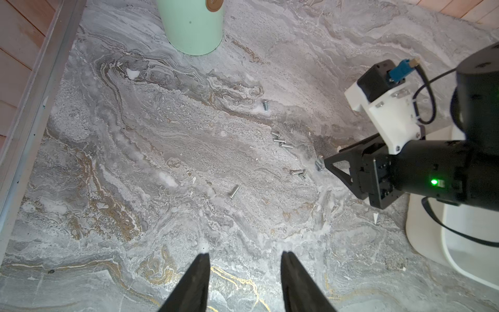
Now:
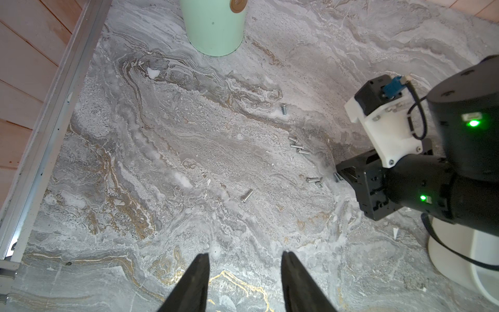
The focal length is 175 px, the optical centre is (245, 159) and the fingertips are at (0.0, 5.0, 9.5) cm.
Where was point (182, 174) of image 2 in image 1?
[167, 173]
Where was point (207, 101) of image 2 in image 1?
[189, 99]
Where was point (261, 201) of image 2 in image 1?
[247, 196]
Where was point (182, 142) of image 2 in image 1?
[166, 142]
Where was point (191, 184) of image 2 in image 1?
[176, 183]
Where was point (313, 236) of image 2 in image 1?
[299, 226]
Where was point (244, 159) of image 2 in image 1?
[228, 155]
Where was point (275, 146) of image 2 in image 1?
[258, 141]
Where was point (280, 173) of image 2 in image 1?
[264, 167]
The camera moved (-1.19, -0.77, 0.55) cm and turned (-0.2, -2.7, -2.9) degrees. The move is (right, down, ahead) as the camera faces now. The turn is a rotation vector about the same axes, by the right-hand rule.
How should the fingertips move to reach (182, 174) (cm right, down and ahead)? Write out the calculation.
Same point in image 1: (167, 173)
Lens distortion: small
Corrected for the turn = (167, 173) rotated by (0.2, 2.7, 2.9) degrees = (176, 168)
Parallax in x = 176 - 182 = -6 px, too small to triangulate
Depth: about 27.6 cm
Right of the camera: about -9.8 cm
Down from the camera: about 2.2 cm
Offset = (right, down, depth) - fingertips = (-9.8, 2.2, 27.6) - (0.0, 5.0, 9.5) = (-9.8, -2.8, 18.1) cm
Would the fingertips close on that exact spot? no
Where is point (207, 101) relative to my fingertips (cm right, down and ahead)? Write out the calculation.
Same point in image 1: (189, 99)
Lens distortion: small
Corrected for the turn = (189, 99) rotated by (0.2, 2.7, 2.9) degrees = (201, 97)
Parallax in x = 201 - 207 = -6 px, too small to triangulate
Depth: about 29.9 cm
Right of the camera: about -6.5 cm
Down from the camera: about -9.4 cm
Offset = (right, down, depth) - fingertips = (-6.5, -9.4, 29.9) - (0.0, 5.0, 9.5) = (-6.5, -14.4, 20.4) cm
Would the fingertips close on that exact spot? no
